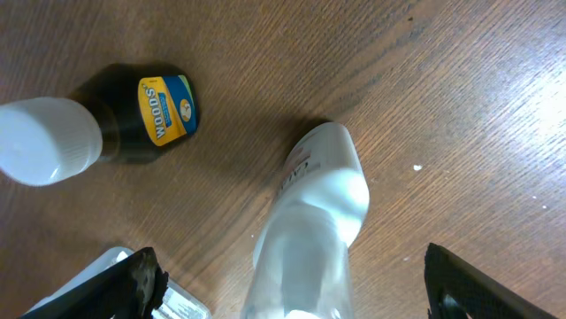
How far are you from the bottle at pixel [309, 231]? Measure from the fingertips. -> About 14mm.
